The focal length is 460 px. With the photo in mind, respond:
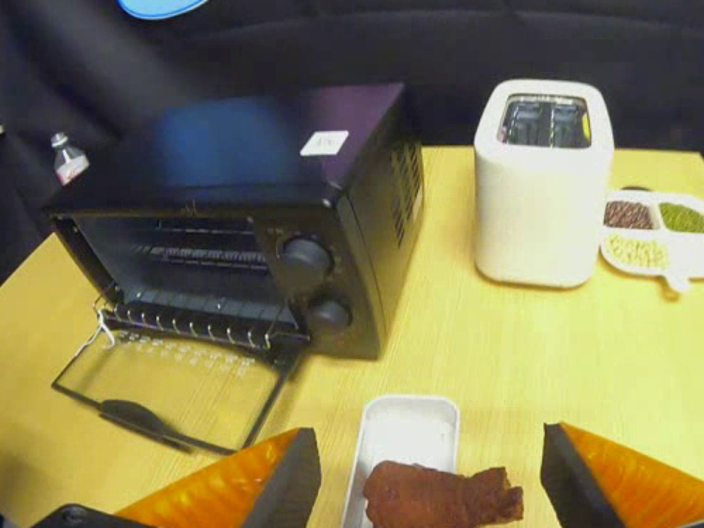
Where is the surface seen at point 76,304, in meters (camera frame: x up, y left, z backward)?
(-0.068, 0.393, -0.566)

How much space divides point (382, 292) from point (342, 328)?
4.8 cm

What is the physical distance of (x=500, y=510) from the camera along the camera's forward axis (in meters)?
0.188

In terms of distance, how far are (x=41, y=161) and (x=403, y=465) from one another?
3.791ft

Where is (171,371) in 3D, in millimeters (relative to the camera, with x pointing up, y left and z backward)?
(-125, 190, -440)

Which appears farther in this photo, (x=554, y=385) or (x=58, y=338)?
(x=58, y=338)

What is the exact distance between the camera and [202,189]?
326 mm

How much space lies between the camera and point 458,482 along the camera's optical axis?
0.758 feet

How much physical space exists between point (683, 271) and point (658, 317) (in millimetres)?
69

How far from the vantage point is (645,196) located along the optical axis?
46.0 cm

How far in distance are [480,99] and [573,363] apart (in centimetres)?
57.3

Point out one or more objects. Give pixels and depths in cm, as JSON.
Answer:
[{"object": "bare wooden table", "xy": [663, 372], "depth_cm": 30.5}, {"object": "black toaster oven", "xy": [255, 210], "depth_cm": 29.8}, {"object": "small white tray", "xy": [401, 428], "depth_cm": 30.5}, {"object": "white divided dish", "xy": [668, 238], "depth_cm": 39.8}, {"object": "white pop-up toaster", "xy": [541, 182], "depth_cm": 33.8}]

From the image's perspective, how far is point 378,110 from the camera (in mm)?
380

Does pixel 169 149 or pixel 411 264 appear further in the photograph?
pixel 411 264

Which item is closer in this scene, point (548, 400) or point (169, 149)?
point (548, 400)

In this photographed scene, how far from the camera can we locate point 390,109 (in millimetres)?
382

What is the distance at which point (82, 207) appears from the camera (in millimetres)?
361

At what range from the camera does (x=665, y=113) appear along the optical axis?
0.649 m
